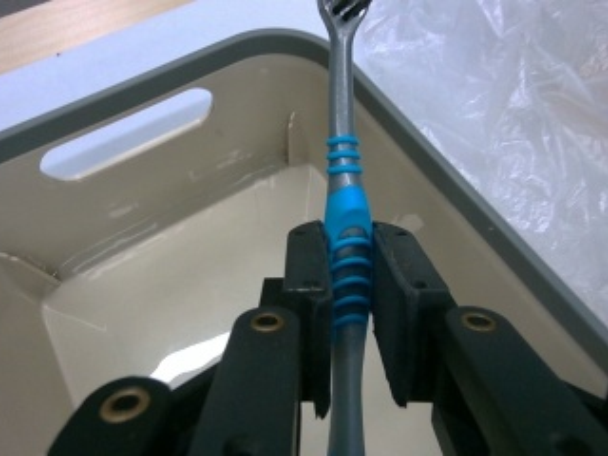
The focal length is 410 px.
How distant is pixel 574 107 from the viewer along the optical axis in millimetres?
279

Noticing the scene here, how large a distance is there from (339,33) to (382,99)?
0.05 metres

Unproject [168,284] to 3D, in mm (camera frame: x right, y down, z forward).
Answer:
(-73, 30, 224)

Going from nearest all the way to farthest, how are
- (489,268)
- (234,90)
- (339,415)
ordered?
(339,415) → (489,268) → (234,90)

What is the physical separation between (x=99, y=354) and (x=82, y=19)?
0.955ft

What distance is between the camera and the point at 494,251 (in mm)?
149

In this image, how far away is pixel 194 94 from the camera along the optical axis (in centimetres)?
29.2

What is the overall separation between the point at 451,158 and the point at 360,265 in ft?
0.68

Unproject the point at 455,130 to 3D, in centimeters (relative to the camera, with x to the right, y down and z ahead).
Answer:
(10.1, -6.6, 27.4)

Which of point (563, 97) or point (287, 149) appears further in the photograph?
point (563, 97)

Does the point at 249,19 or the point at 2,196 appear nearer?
the point at 2,196

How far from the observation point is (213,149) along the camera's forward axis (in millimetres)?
226

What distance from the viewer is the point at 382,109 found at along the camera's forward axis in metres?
0.17

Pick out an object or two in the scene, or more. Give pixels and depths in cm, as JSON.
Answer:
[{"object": "plastic bag", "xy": [576, 143], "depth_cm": 26.8}]

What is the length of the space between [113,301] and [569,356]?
0.21 metres

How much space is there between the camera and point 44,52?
1.101 ft

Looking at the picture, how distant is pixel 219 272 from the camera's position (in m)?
0.23

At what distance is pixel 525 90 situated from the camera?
0.29 m
